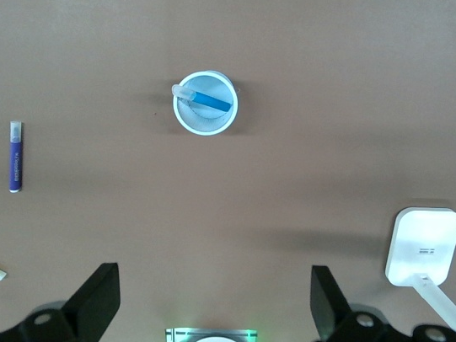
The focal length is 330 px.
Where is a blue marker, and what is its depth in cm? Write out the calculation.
Pixel: (15, 159)
Edges: (15, 121), (15, 192)
Span in pixels = 192 − 121 = 71 px
Physical span ≈ 13.0 cm
Depth = focal length × physical span ÷ span in pixels = 330 × 13.0 ÷ 71 = 60.4 cm
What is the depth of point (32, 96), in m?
0.55
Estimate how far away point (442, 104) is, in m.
0.56
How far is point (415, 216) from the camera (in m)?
0.60
